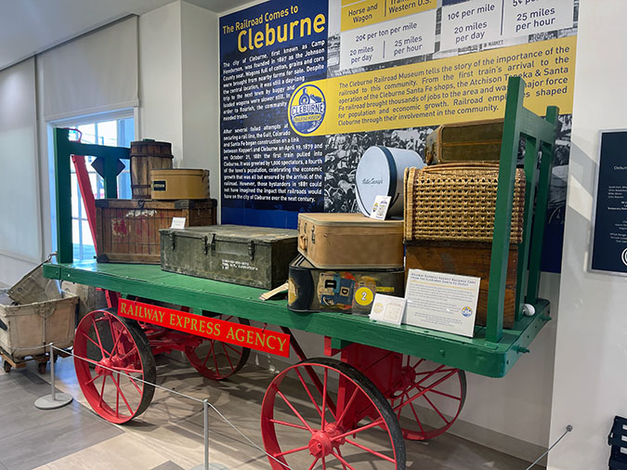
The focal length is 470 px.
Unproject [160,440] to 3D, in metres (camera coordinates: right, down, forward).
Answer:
(-0.99, 1.32, 3.01)

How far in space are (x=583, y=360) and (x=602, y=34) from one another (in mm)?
1478

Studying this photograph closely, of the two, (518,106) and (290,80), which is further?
(290,80)

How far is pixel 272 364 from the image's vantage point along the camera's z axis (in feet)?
13.7

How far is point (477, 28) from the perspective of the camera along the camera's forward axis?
2.82m

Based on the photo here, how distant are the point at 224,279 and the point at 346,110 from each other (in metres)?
1.56

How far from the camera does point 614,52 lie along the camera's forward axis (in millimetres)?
2049

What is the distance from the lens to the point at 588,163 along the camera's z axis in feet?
6.98

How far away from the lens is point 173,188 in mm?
3467

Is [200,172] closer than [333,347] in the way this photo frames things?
No

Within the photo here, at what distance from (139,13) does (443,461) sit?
4574mm

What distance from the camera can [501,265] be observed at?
1693 millimetres

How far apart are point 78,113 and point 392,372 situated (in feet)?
15.6

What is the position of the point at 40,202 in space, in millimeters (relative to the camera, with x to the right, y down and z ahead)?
(-3830, -449, 6559)

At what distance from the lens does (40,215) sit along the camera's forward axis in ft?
21.5

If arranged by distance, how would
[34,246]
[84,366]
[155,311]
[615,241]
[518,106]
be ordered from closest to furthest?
[518,106] < [615,241] < [155,311] < [84,366] < [34,246]

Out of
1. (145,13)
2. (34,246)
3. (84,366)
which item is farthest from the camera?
(34,246)

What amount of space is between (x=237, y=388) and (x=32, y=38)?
4703 millimetres

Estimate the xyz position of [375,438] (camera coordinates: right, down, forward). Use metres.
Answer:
(0.41, 1.33, 3.06)

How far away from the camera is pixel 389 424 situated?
2047 millimetres

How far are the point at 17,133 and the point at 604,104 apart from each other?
760 cm

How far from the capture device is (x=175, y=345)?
11.2 ft

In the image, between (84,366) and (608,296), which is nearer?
(608,296)
